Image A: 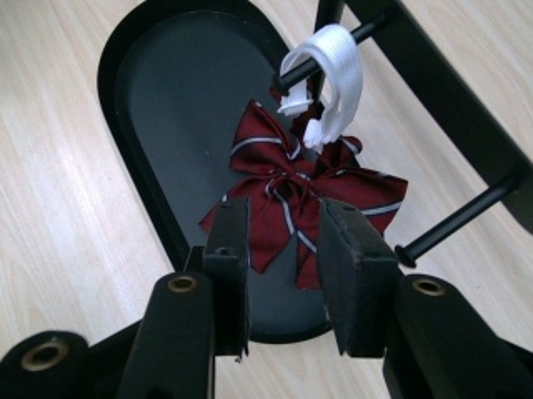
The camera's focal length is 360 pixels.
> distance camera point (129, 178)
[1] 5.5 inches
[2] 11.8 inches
[2] 11.8 inches
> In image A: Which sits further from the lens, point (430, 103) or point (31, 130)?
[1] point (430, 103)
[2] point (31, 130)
[2] point (31, 130)
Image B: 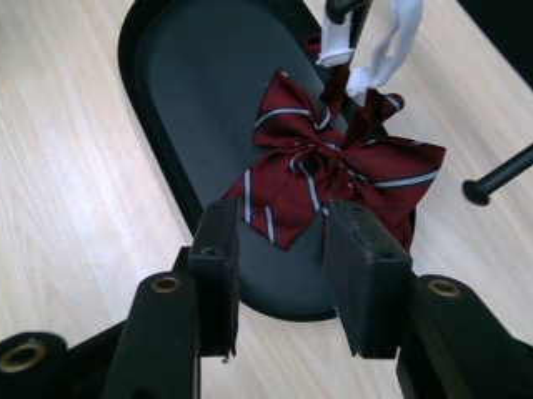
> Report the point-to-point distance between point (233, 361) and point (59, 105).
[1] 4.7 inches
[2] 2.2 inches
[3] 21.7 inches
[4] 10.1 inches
[4] 10.1 inches
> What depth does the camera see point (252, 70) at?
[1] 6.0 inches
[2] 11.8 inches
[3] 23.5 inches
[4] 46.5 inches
[2] 11.8 inches
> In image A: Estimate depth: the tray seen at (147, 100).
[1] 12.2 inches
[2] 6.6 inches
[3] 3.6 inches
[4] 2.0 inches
[1] 12.2 inches
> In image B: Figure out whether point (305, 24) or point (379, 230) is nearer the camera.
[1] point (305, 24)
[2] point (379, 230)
[2] point (379, 230)
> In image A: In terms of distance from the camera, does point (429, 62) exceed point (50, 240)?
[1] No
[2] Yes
[1] No
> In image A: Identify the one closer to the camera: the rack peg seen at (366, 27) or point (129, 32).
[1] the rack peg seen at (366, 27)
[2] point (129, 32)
[1] the rack peg seen at (366, 27)
